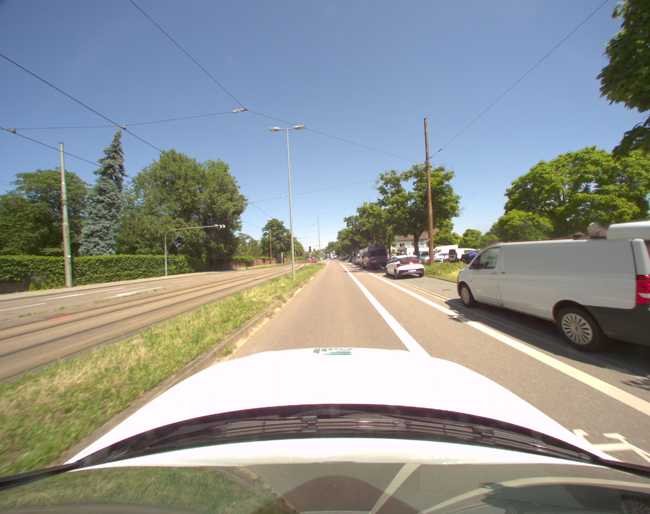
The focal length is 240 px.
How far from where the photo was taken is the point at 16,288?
50.7 ft

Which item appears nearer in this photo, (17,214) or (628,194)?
(17,214)

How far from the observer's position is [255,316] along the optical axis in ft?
19.6

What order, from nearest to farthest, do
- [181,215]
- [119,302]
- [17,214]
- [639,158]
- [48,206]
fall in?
[639,158] < [119,302] < [17,214] < [48,206] < [181,215]

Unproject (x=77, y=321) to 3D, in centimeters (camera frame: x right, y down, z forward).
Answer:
(-792, 203, 763)

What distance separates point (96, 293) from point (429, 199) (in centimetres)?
2248

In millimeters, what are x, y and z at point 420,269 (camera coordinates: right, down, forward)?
(5641, 830, 15030)

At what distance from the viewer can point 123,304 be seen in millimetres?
10617

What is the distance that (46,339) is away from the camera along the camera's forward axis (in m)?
5.61

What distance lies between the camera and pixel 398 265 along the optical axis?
15304 millimetres

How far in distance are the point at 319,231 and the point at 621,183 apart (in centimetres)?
4250

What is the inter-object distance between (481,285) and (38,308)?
1712cm

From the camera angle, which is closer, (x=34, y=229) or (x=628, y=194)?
(x=34, y=229)

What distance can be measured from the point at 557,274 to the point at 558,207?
40405mm

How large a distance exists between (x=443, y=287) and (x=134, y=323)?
11.2 metres

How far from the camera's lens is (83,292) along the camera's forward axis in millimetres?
15764

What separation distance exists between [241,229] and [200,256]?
23.8ft

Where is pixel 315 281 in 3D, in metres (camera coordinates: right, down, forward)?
(-0.94, 1.66, 15.96)

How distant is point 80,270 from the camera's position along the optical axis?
19.2 m

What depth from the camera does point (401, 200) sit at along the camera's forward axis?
20.3 m

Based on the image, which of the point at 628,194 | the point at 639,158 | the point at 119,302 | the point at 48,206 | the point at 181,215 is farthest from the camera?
the point at 181,215

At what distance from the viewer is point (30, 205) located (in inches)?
932

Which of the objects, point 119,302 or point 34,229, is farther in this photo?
point 34,229
